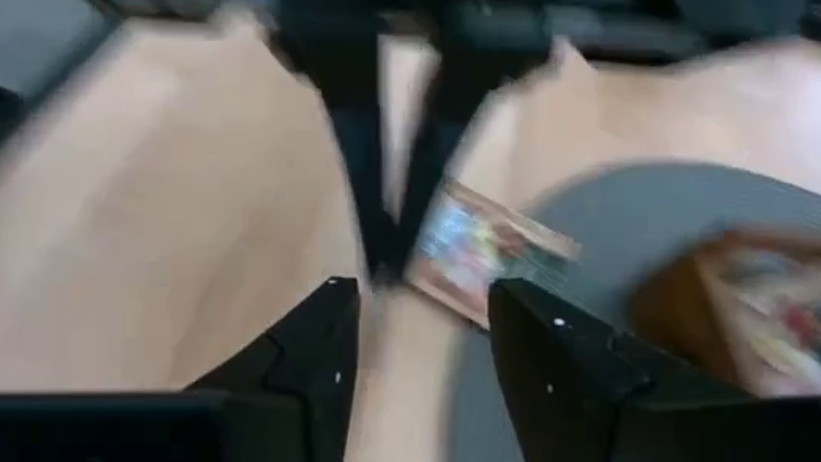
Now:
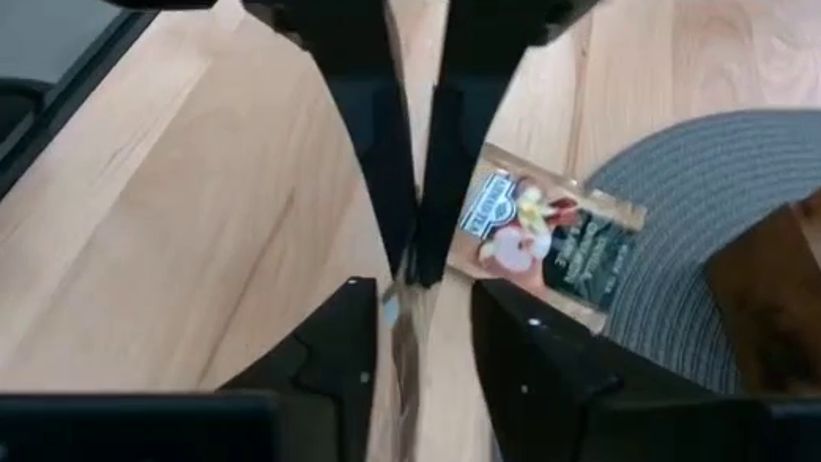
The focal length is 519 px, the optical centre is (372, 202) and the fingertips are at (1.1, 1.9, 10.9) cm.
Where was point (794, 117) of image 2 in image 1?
[693, 169]
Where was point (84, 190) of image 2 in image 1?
[52, 195]
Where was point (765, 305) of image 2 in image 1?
[671, 326]
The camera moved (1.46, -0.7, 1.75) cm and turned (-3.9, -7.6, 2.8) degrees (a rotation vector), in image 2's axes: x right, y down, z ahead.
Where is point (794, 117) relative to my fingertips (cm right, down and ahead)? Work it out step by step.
Same point in image 1: (693, 169)
Lens distortion: small
With the camera's turn undone = (693, 169) rotated by (3.9, 7.6, -2.8) degrees = (797, 109)
Disparity in y = 109 - 117 = -8 px, too small to triangulate
Depth by eye ~ 25.7 cm
Right of the camera ~ 21.2 cm
Down from the camera ~ -4.3 cm
Offset = (right, down, depth) - fingertips = (21.2, -4.3, 25.7) - (1.1, 1.9, 10.9) = (20.1, -6.2, 14.8) cm
Between the fingers? no
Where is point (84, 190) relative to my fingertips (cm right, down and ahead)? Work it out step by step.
Same point in image 1: (52, 195)
Lens distortion: small
With the camera's turn undone = (52, 195) rotated by (3.9, 7.6, -2.8) degrees = (139, 174)
Disparity in x = 139 - 84 = 55 px
Pixels from centre = 139 - 372 = -233 px
Depth = (focal length * move right - pixels from centre * move ahead) / disparity = (519 * 1.46 - (-233) * 1.75) / 55 = (757.74 - (-407.75)) / 55 = 1165.49 / 55 = 21.2 cm
Right of the camera = (x - centre x) * depth / focal length = (84 - 372) * 21.2 / 519 = -11.8 cm
Down from the camera = (y - centre y) * depth / focal length = (190 - 202) * 21.2 / 519 = -0.5 cm
Offset = (right, down, depth) - fingertips = (-11.8, -0.5, 21.2) - (1.1, 1.9, 10.9) = (-12.9, -2.4, 10.3) cm
Between the fingers? no
